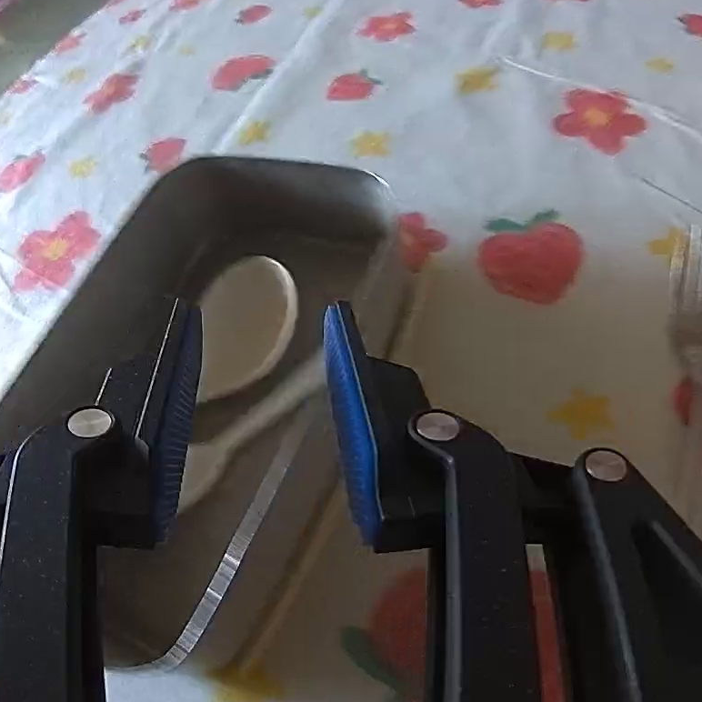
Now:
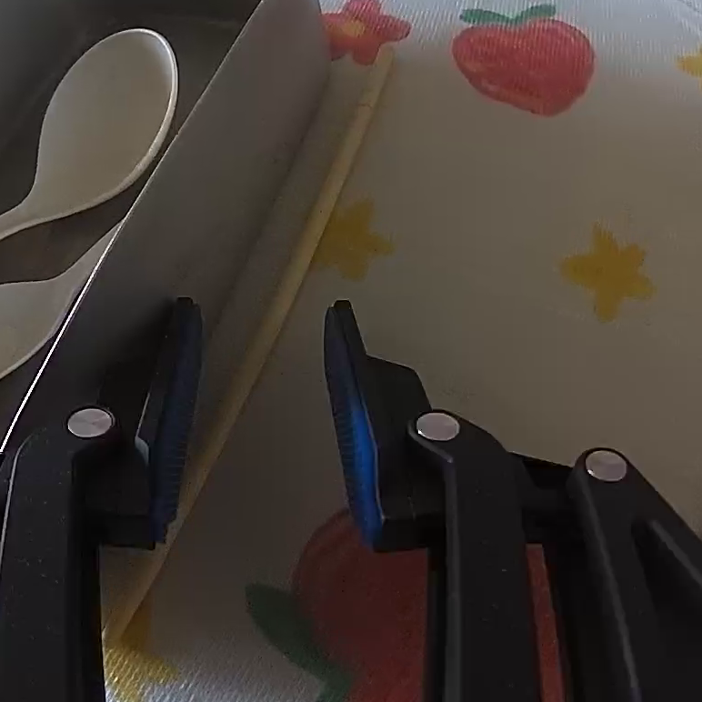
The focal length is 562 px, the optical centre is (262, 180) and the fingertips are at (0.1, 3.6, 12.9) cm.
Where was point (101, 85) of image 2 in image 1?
[233, 300]
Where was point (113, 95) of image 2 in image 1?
[237, 302]
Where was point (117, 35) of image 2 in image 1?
[246, 261]
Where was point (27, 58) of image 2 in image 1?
[163, 269]
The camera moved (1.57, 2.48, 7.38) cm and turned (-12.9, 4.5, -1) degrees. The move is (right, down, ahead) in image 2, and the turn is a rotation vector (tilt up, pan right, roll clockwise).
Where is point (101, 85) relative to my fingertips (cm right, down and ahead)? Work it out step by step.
In image 1: (233, 300)
Lens distortion: too large to triangulate
Estimated depth ≈ 17.2 cm
Right of the camera ≈ -5.1 cm
Down from the camera ≈ -3.1 cm
Offset = (right, down, depth) − fingertips = (-5.1, -3.1, 17.2) − (0.1, 3.6, 12.9) = (-5.2, -6.7, 4.3) cm
Between the fingers? no
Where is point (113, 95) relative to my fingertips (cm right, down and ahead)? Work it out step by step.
In image 1: (237, 302)
Lens distortion: too large to triangulate
Estimated depth ≈ 17.0 cm
Right of the camera ≈ -4.7 cm
Down from the camera ≈ -2.7 cm
Offset = (right, down, depth) − fingertips = (-4.7, -2.7, 17.0) − (0.1, 3.6, 12.9) = (-4.8, -6.3, 4.1) cm
Between the fingers? no
